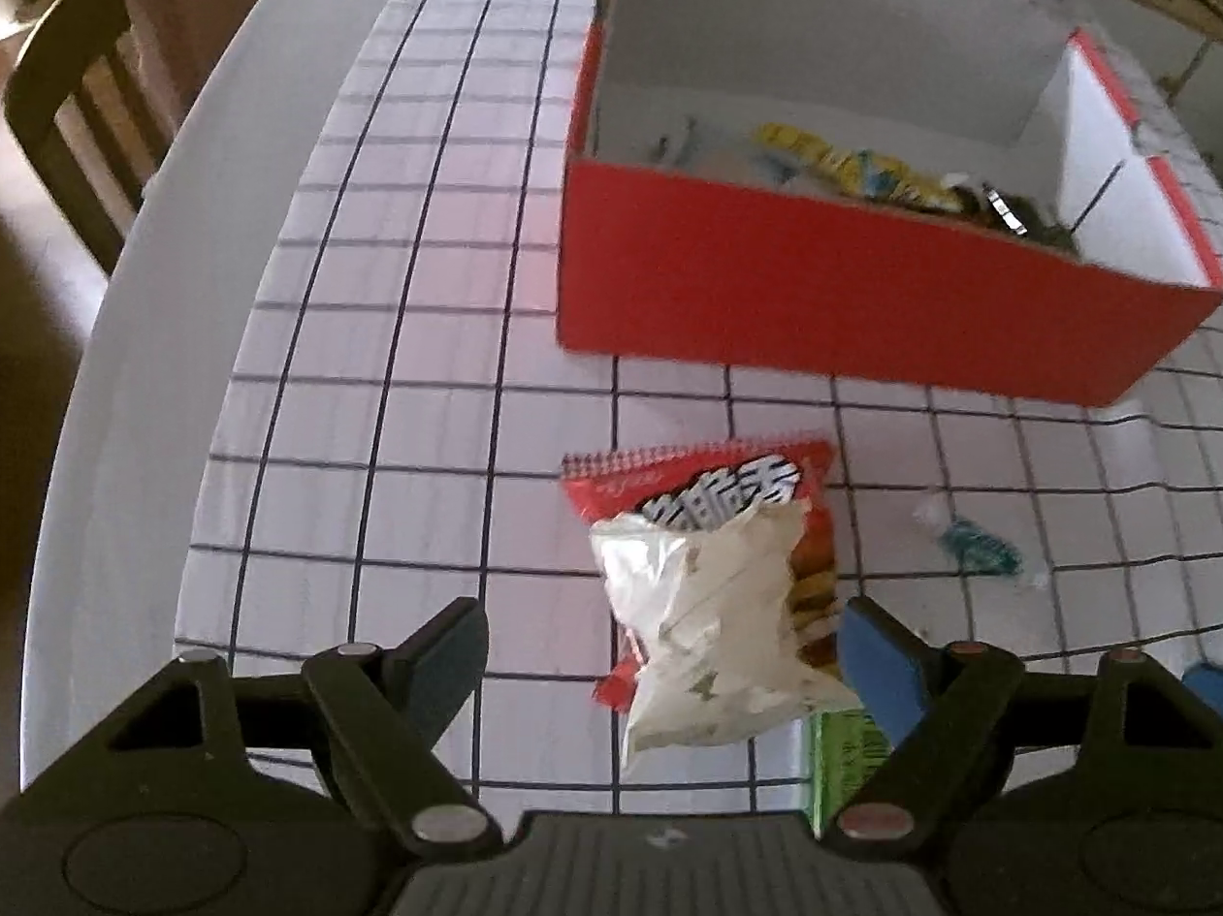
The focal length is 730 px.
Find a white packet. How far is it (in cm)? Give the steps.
Location: (701, 597)
Endpoints: (690, 531), (743, 740)
Span in pixels = √((743 - 690)² + (740 - 531)²) = 216 px
True span ≈ 5.8 cm
Depth = focal length · true span / span in pixels = 730 · 5.8 / 216 = 19.6 cm
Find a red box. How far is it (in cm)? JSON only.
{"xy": [739, 29], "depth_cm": 35.8}
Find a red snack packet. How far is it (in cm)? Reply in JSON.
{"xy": [685, 488], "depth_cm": 24.6}
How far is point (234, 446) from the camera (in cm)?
25.8
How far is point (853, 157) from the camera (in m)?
0.366
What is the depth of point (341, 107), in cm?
35.6
